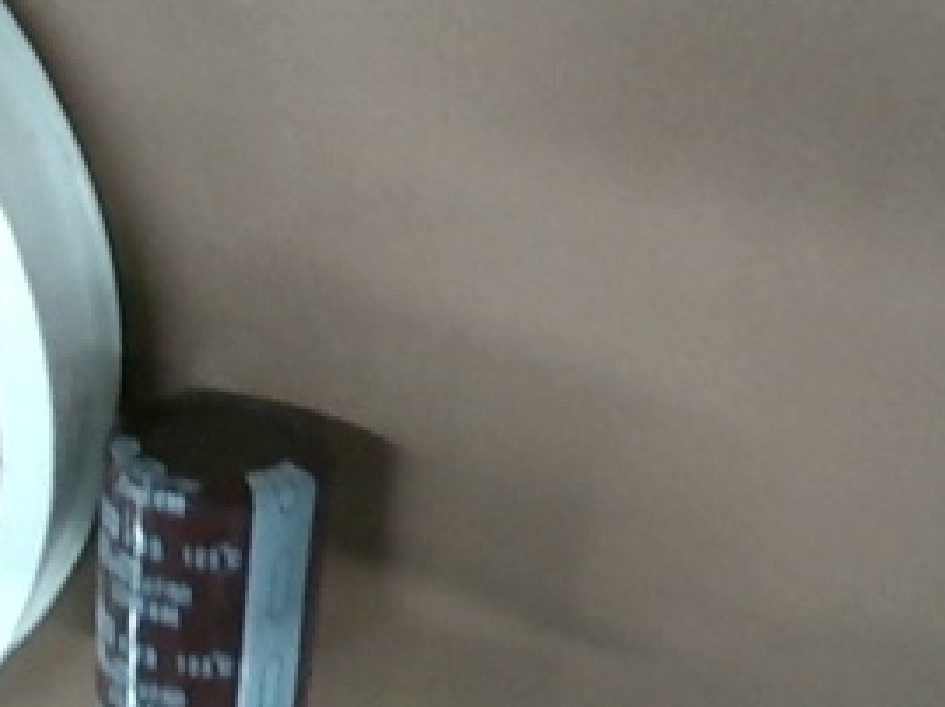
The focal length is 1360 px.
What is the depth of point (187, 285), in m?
0.188
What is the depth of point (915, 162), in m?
0.168
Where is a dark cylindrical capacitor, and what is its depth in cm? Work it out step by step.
Location: (211, 512)
Endpoints: (99, 580), (312, 595)
Apparent size = sqrt((312 - 99)**2 + (595 - 580)**2) = 214 px
Real size ~ 2.8 cm
Depth = focal length * real size / apparent size = 1360 * 2.8 / 214 = 17.8 cm
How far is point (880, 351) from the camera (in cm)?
17.8
